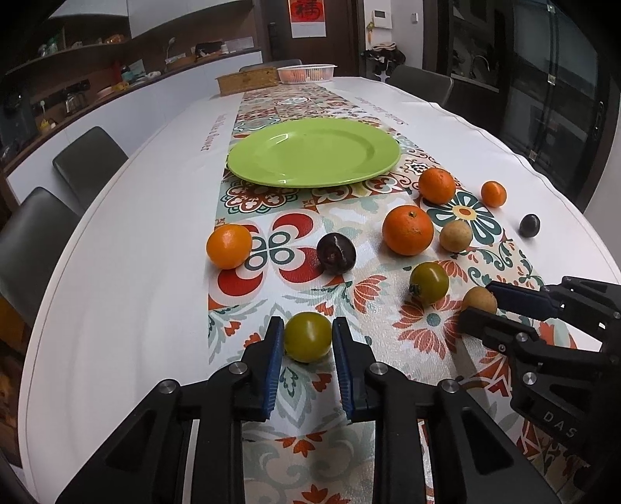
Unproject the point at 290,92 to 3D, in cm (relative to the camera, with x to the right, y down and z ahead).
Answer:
(-5.7, -57.3, 65.0)

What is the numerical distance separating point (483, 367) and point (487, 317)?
4.1 centimetres

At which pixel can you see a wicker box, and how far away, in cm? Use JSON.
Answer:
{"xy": [248, 80], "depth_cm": 76.6}

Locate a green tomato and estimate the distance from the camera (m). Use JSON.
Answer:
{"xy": [307, 335], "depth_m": 0.119}

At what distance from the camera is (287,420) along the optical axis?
11.0 centimetres

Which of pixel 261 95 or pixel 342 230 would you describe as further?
pixel 261 95

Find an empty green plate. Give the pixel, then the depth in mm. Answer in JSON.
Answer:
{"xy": [313, 152], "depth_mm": 288}

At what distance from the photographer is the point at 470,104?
146.5 cm

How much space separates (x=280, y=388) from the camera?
0.401ft

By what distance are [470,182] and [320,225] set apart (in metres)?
0.218

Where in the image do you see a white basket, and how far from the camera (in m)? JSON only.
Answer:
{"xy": [307, 73], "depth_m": 0.774}

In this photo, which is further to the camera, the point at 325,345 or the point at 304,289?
the point at 304,289

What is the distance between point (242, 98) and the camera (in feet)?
2.237

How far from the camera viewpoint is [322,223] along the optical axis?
0.205 meters

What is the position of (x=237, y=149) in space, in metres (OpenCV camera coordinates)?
(-0.094, -0.153, 0.285)

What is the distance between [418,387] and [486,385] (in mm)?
90

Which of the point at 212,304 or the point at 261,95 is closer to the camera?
the point at 212,304

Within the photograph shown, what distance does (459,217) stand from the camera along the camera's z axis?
0.660 ft

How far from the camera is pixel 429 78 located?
55.1 centimetres

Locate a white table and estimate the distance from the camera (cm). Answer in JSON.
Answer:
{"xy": [136, 232], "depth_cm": 22.7}

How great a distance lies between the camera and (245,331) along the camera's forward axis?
147 millimetres

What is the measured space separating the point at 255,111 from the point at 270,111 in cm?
5.5
